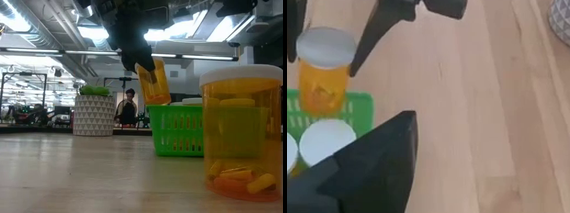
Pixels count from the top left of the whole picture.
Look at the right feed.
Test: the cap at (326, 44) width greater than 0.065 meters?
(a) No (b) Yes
(a) No
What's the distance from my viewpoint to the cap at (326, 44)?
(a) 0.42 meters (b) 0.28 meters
(b) 0.28 meters
